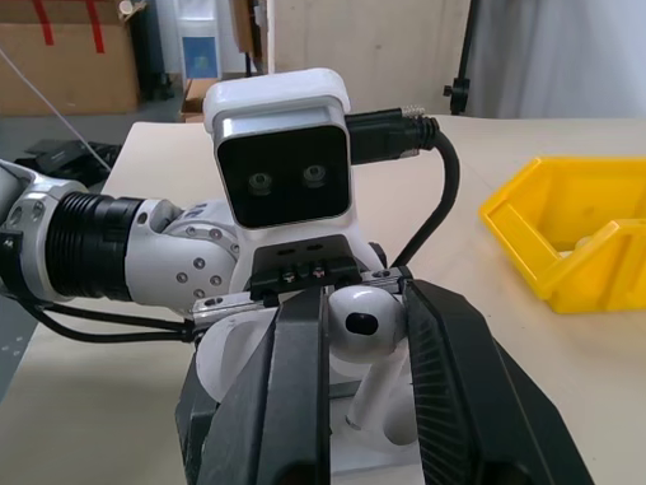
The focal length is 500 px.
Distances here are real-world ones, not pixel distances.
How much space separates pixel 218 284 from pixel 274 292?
0.317 feet

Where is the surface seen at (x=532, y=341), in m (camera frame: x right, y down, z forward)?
(0.143, 0.068, 0.337)

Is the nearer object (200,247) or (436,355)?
(436,355)

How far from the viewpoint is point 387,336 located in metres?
0.099

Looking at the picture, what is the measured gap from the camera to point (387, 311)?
9.9 cm

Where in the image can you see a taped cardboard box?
(50, 51)

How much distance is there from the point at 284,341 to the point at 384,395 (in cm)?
5.3

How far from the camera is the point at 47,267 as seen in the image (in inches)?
10.05

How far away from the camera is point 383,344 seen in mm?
99

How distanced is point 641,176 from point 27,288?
0.490 metres

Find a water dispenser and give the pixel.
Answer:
(192, 13)

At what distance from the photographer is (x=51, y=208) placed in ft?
0.845

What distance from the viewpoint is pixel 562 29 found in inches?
40.17

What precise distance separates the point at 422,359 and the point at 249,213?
97 mm

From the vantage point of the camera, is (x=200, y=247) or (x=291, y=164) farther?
(x=200, y=247)

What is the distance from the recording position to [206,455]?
60 mm

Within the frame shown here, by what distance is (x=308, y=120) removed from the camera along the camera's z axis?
5.87 inches

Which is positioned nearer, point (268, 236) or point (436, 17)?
point (268, 236)

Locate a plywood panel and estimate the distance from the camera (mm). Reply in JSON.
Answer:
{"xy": [361, 26], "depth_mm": 986}

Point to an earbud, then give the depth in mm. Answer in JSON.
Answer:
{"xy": [366, 325], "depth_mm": 99}

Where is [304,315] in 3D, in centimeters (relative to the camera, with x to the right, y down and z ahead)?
(-0.3, 1.2, 8.0)
